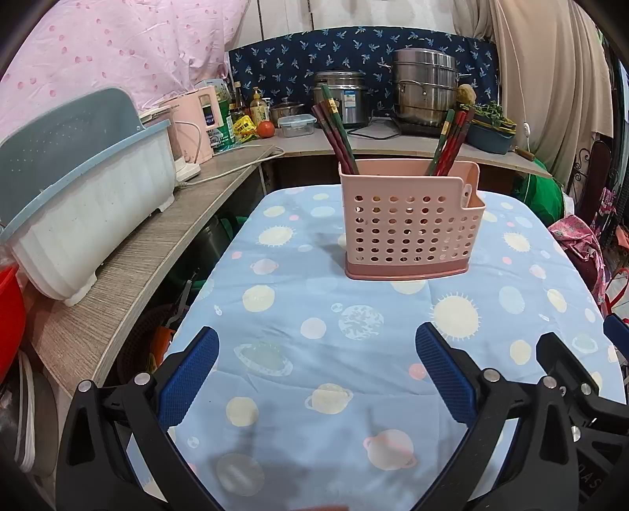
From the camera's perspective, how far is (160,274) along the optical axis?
29.0cm

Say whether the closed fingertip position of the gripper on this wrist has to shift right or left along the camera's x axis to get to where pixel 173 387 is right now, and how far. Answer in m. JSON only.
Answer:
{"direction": "left", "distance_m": 0.047}

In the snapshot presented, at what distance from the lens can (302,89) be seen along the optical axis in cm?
106.7

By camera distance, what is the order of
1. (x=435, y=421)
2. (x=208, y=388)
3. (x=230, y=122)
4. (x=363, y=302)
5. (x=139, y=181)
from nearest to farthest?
(x=435, y=421) → (x=208, y=388) → (x=363, y=302) → (x=139, y=181) → (x=230, y=122)

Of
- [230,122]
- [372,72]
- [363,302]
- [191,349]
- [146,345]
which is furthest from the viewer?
[372,72]

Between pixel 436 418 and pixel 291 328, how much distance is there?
19.2cm

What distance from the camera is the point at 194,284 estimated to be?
0.58 m

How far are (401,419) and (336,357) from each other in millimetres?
97

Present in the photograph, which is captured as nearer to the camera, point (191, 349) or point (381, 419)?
point (191, 349)

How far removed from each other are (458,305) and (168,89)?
3.492 feet

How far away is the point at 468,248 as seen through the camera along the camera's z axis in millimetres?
284

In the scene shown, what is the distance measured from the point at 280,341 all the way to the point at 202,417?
12.9 cm

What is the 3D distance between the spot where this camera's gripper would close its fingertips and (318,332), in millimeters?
148

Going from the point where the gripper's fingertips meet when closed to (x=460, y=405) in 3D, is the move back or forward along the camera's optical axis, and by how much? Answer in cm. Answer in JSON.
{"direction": "back", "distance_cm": 7.3}

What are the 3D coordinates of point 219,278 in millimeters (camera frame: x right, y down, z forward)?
(-150, 36, 358)

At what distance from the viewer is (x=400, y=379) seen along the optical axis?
0.21 meters

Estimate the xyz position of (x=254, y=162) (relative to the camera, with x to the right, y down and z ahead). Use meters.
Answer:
(-0.153, -0.233, 0.569)

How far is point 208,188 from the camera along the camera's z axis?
0.48 metres

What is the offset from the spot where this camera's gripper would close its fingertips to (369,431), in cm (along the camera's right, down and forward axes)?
(5.0, 12.8, 4.5)

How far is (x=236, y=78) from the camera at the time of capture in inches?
40.57

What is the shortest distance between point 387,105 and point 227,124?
840mm

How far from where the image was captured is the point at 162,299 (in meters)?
0.58

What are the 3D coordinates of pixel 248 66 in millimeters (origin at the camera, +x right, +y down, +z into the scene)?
(-361, -1022, 979)

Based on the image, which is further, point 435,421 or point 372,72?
point 372,72

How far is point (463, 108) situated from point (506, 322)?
0.88 metres

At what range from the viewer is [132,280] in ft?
0.89

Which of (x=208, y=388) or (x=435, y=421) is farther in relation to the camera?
(x=208, y=388)
